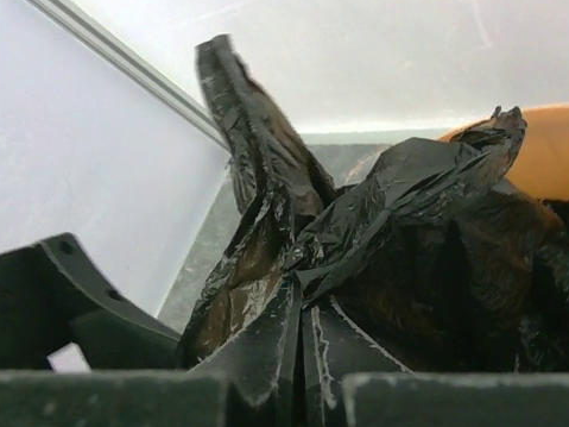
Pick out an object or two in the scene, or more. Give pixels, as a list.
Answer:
- bag [423, 246]

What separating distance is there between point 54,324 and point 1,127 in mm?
622

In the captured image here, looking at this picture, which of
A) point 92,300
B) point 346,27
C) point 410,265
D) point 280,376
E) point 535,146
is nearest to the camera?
point 280,376

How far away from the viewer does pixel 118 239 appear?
0.867m

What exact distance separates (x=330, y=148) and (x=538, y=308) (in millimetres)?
524

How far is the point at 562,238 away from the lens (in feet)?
0.798

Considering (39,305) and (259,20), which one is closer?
(39,305)

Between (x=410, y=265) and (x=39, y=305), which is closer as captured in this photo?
(x=410, y=265)

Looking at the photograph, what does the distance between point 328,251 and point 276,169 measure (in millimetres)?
31

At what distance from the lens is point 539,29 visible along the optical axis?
42.7cm

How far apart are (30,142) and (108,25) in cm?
20.8

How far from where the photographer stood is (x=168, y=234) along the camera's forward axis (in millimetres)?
923

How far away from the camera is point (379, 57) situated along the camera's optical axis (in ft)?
1.839

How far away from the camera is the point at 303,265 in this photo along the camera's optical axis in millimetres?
140

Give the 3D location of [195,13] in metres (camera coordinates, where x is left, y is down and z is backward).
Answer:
(0.110, -0.247, -0.645)

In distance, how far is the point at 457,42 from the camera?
0.485 m

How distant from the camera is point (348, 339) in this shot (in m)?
0.092

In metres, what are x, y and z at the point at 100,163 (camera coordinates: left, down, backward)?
(0.294, -0.079, -0.836)
